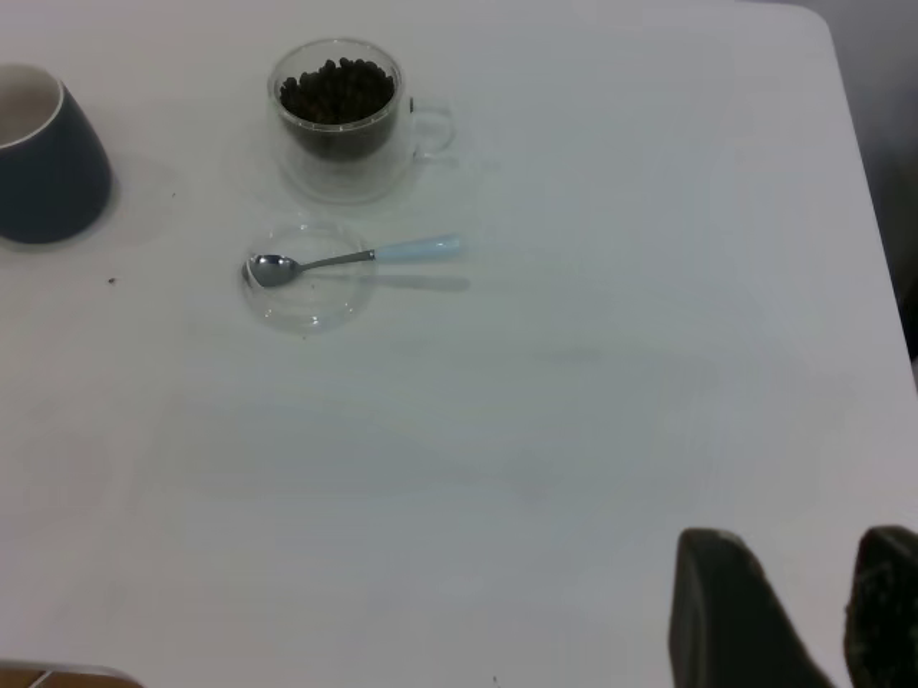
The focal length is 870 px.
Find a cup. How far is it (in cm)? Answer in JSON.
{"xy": [55, 172], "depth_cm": 54.6}
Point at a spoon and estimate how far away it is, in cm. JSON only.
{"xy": [273, 271], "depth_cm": 58.0}
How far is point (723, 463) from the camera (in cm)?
51.5
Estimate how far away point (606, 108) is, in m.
0.668
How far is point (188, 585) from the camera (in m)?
0.475
